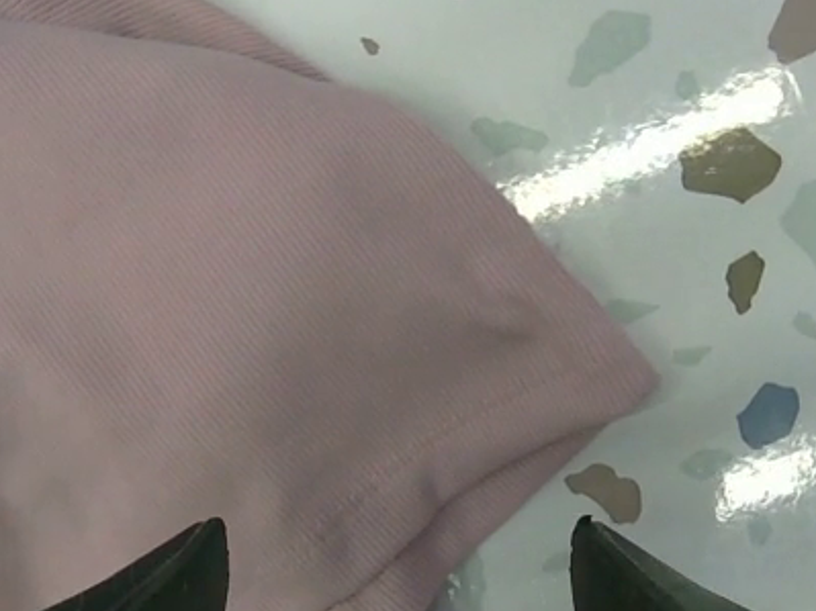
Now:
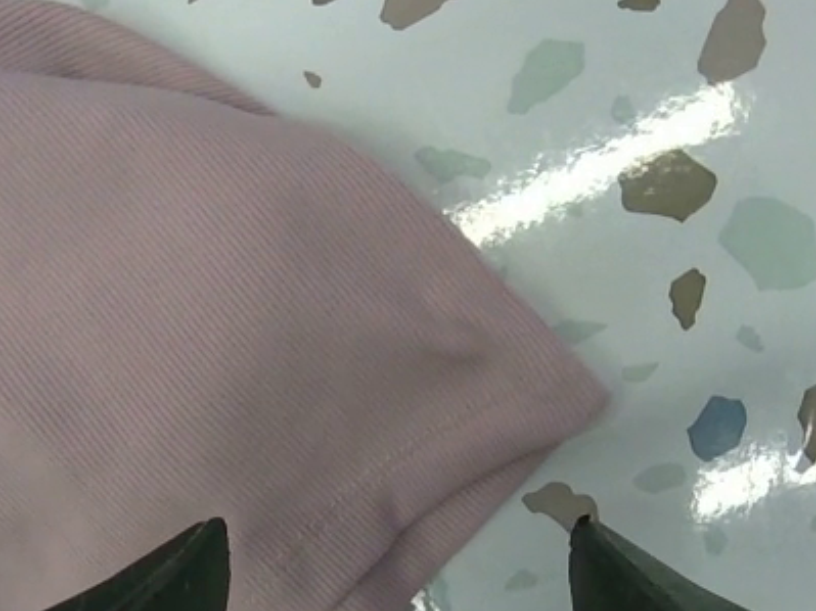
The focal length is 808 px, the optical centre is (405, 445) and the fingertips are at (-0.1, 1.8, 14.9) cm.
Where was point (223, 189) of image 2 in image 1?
[278, 153]
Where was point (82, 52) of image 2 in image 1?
[139, 11]
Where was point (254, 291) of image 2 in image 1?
[305, 258]
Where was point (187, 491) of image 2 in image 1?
[230, 457]
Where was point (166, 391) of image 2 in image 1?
[213, 356]
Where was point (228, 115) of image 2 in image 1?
[283, 79]
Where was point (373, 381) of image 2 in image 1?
[420, 354]
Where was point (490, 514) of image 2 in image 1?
[531, 494]
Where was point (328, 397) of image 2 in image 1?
[374, 369]
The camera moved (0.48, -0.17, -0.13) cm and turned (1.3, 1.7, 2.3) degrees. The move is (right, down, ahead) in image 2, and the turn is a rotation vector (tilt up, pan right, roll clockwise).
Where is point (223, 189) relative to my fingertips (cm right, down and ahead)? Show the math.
Same point in image 1: (278, 153)
Lens distortion: small
Corrected for the turn = (278, 153) rotated by (-1.3, -1.7, -2.3) degrees = (243, 178)
Disparity in x = 243 - 223 = 20 px
Pixels from centre = 243 - 405 = -162 px
Depth = (focal length * move right - pixels from centre * move ahead) / disparity = (808 * 0.48 - (-162) * (-0.13)) / 20 = (387.84 - 21.06) / 20 = 366.78 / 20 = 18.3 cm
Right of the camera = (x - centre x) * depth / focal length = (223 - 405) * 18.3 / 808 = -4.1 cm
Down from the camera = (y - centre y) * depth / focal length = (189 - 445) * 18.3 / 808 = -5.8 cm
From the fingertips = (right, down, depth) - fingertips = (-4.1, -5.8, 18.3) - (-0.1, 1.8, 14.9) = (-4.0, -7.6, 3.4) cm
If I closed now, would that point be between the fingertips? no
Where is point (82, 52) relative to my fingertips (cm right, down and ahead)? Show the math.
Same point in image 1: (139, 11)
Lens distortion: small
Corrected for the turn = (139, 11) rotated by (-1.3, -1.7, -2.3) degrees = (99, 41)
Disparity in x = 99 - 82 = 17 px
Pixels from centre = 99 - 405 = -306 px
Depth = (focal length * move right - pixels from centre * move ahead) / disparity = (808 * 0.48 - (-306) * (-0.13)) / 17 = (387.84 - 39.78) / 17 = 348.06 / 17 = 20.5 cm
Right of the camera: about -8.3 cm
Down from the camera: about -10.1 cm
From the fingertips = (right, down, depth) - fingertips = (-8.3, -10.1, 20.5) - (-0.1, 1.8, 14.9) = (-8.2, -11.9, 5.6) cm
If I closed now, would that point be between the fingertips? no
